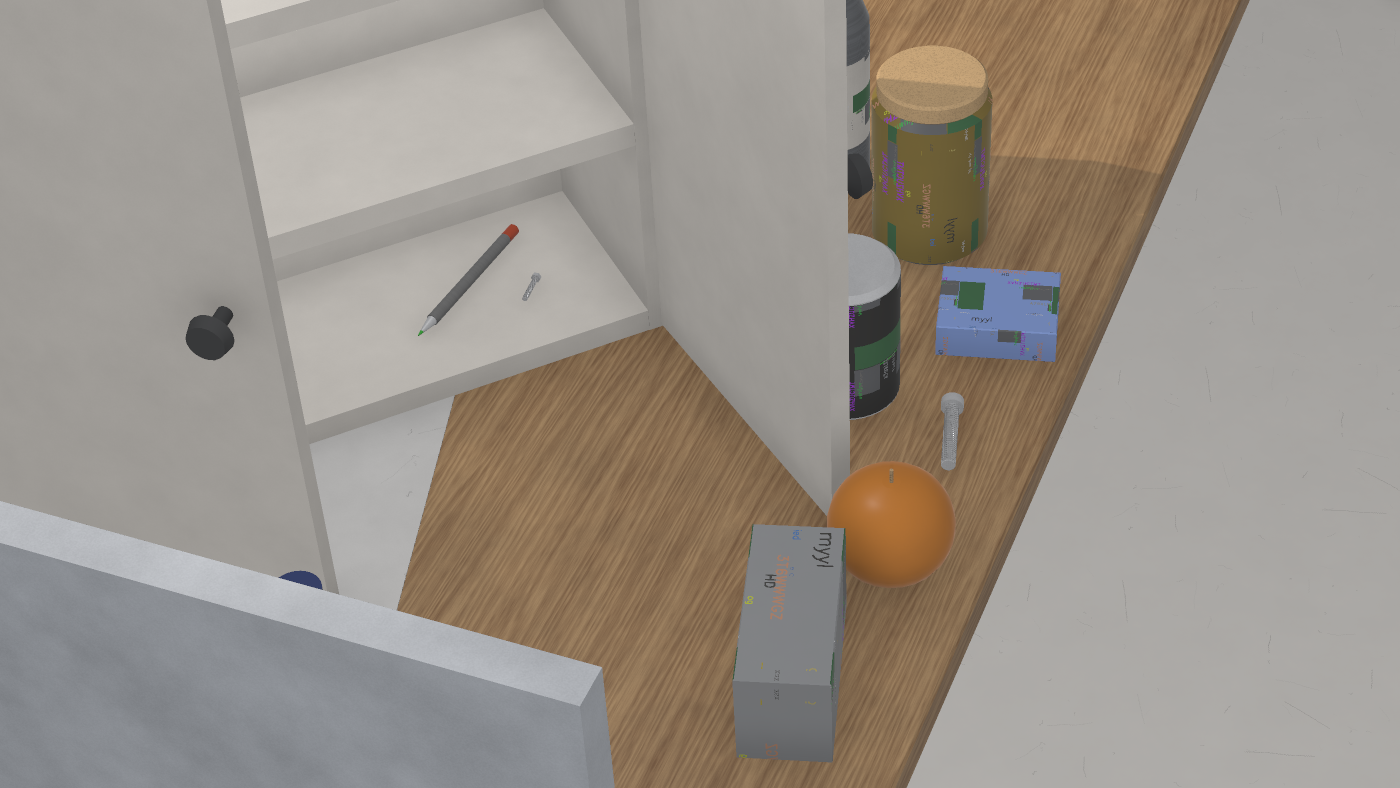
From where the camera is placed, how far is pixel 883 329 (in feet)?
5.656

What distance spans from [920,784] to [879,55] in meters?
0.687

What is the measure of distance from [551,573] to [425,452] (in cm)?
14.8

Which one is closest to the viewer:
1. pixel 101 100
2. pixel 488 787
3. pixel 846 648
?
pixel 488 787

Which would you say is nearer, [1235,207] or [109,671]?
[109,671]

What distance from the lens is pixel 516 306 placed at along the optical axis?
1.848 m

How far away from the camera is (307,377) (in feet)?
5.911

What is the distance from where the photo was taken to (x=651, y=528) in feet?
5.589

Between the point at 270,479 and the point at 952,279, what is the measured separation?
0.527 metres

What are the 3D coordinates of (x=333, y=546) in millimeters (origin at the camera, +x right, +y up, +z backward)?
(-240, -100, -1703)

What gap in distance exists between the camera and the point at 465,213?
1.919 m

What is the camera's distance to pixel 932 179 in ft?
6.008

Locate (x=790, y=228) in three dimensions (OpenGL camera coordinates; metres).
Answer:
(0.055, 0.100, -1.580)

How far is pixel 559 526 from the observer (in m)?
1.709

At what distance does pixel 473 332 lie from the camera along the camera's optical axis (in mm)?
1829

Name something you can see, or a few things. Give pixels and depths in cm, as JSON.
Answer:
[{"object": "pen", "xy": [470, 277], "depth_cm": 186.2}, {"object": "jar", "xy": [931, 154], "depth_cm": 181.7}]

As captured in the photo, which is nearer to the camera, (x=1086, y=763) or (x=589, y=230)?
(x=589, y=230)

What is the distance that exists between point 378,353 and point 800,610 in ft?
1.384
